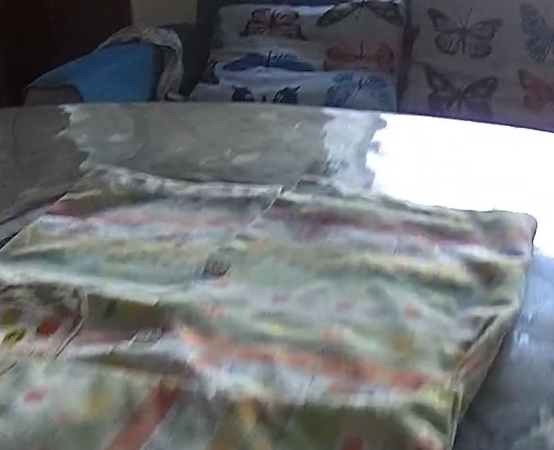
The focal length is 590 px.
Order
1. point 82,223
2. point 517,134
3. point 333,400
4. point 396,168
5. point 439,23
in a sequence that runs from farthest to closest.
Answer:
point 439,23 > point 517,134 > point 396,168 > point 82,223 > point 333,400

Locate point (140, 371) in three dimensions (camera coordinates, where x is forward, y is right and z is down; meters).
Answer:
(0.256, -0.062, 0.064)

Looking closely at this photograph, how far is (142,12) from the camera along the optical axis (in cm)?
221.7

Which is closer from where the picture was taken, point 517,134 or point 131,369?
point 131,369

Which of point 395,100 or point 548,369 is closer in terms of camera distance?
point 548,369

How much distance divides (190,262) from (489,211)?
0.191m

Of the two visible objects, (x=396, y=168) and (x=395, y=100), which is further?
(x=395, y=100)

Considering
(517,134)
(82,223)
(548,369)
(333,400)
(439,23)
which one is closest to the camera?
(333,400)

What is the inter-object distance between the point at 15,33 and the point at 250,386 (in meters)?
2.928

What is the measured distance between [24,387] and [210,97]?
1555mm

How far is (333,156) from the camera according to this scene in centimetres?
48.5

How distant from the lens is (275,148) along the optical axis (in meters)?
0.510

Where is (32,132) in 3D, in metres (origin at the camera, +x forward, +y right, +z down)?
(0.633, -0.277, -0.114)

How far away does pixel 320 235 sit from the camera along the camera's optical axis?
0.364 m

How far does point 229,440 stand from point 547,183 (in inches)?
13.26

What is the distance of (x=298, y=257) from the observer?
1.129ft

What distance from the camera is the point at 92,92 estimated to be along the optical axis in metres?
1.538

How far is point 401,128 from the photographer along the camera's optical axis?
0.546m

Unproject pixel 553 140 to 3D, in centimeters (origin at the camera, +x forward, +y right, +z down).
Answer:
(52.1, 25.8, -9.0)

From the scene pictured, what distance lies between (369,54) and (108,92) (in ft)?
2.531

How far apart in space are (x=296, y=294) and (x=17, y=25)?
2.888 m

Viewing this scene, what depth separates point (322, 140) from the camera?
1.709 ft

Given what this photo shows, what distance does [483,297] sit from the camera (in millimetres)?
295
